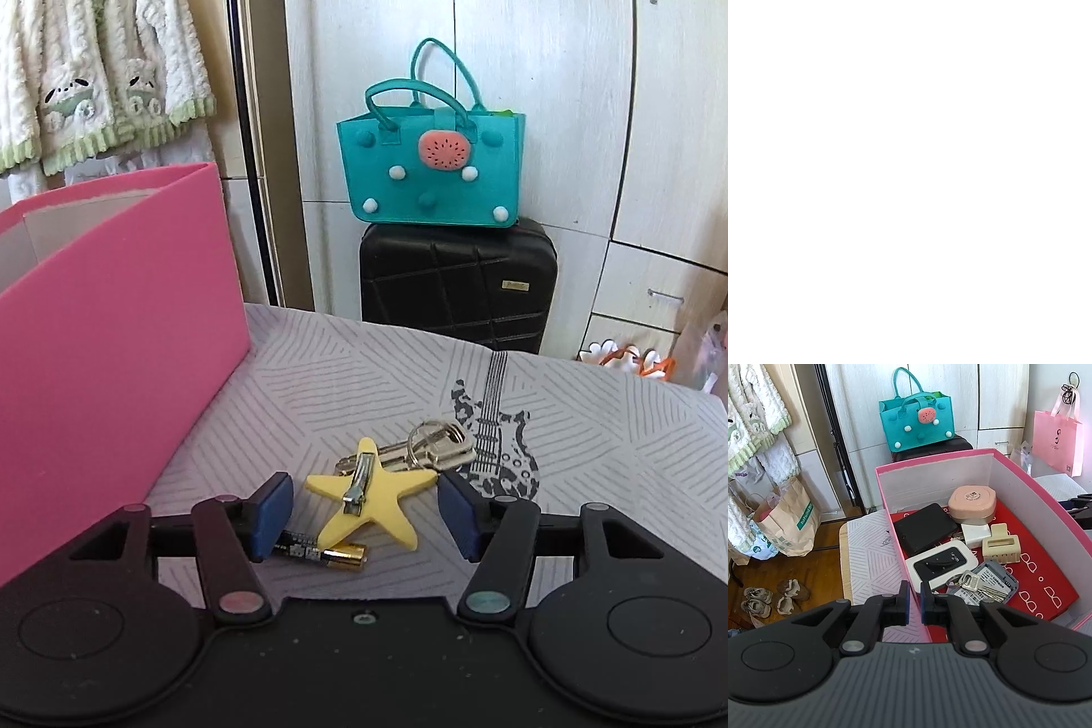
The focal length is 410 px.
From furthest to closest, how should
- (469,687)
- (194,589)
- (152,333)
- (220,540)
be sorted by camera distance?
(152,333) → (194,589) → (220,540) → (469,687)

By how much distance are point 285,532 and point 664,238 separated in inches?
37.53

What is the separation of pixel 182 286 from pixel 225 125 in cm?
104.8

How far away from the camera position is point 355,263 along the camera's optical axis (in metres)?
1.010

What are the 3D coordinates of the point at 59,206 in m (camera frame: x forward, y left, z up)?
(0.208, 0.201, 0.109)

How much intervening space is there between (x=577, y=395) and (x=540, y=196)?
0.724 meters

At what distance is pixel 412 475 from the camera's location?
16.1 cm

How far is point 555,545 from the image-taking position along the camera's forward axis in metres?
0.080

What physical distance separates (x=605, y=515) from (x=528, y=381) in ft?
0.441

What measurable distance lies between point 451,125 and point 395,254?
0.801 ft

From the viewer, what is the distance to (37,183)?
0.632 meters

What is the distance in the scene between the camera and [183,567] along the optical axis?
0.124 m

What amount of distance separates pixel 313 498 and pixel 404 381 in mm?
79

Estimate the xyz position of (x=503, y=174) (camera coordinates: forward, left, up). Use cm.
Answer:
(61.1, -23.0, 31.5)

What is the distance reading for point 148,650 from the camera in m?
0.040

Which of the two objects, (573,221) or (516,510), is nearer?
(516,510)

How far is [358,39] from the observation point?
661 millimetres

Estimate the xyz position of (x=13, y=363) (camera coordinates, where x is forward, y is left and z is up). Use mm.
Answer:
(89, 101, 2)

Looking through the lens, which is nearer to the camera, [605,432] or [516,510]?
[516,510]

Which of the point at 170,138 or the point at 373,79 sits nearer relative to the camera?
the point at 373,79

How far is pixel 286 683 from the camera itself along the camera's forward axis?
0.130 ft

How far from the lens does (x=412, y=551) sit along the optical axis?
0.140m

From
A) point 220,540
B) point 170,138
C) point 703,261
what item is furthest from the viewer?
point 170,138
